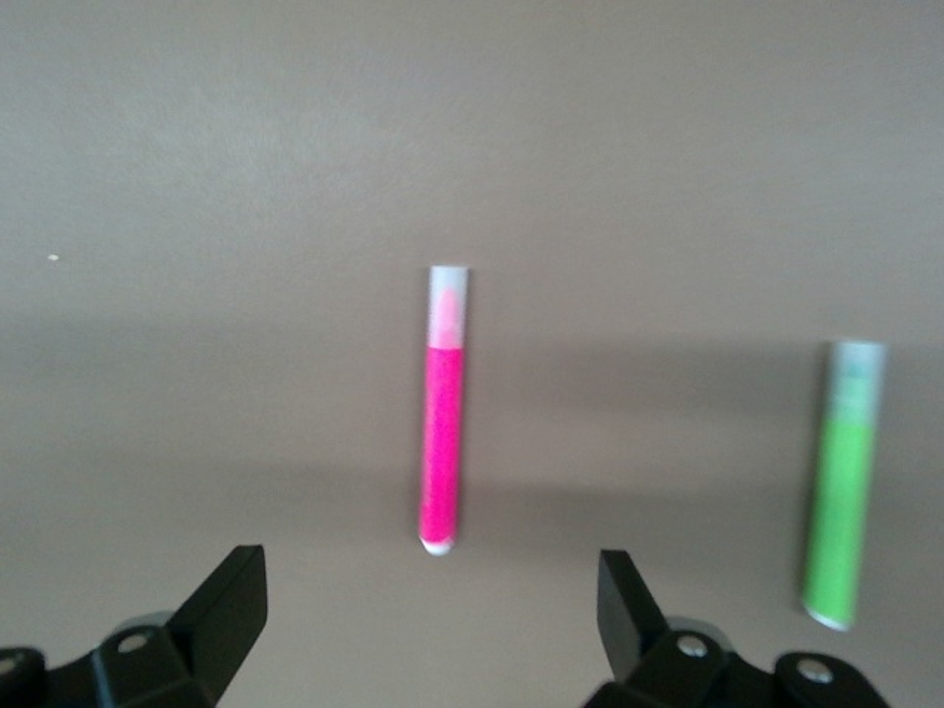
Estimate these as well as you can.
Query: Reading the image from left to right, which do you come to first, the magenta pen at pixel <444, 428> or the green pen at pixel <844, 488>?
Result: the magenta pen
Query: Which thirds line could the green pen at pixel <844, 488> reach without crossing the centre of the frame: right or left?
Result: right
